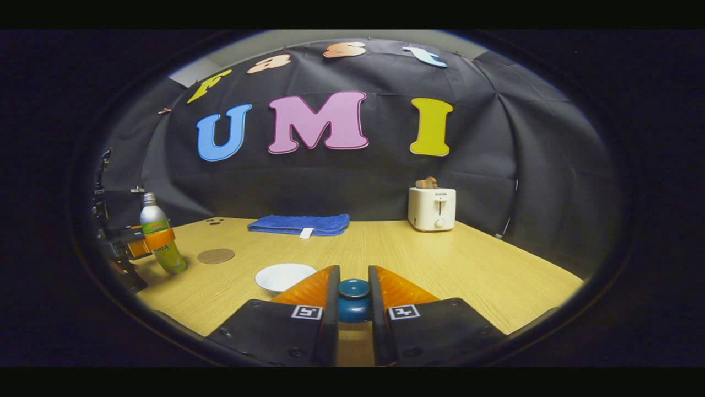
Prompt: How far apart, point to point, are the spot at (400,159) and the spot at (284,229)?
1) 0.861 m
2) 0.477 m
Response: 2) 0.477 m

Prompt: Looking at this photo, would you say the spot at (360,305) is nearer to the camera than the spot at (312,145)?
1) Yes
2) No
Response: 1) Yes

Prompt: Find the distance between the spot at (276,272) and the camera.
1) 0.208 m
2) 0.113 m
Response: 1) 0.208 m

